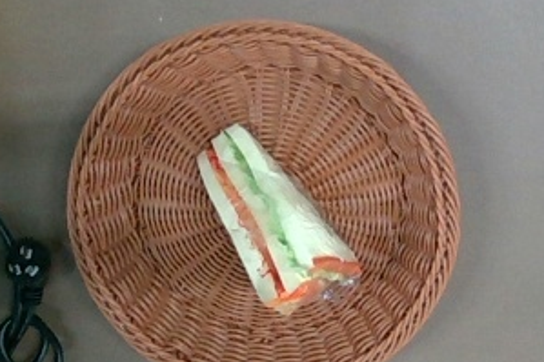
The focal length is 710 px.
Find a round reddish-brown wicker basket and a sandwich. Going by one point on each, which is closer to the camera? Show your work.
Round reddish-brown wicker basket: at (324, 104), depth ~ 54.9 cm
Sandwich: at (297, 261), depth ~ 46.2 cm
Comparison: 46.2 < 54.9
Closer: sandwich
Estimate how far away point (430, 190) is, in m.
0.524
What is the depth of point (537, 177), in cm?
56.2
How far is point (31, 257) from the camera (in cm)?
57.6
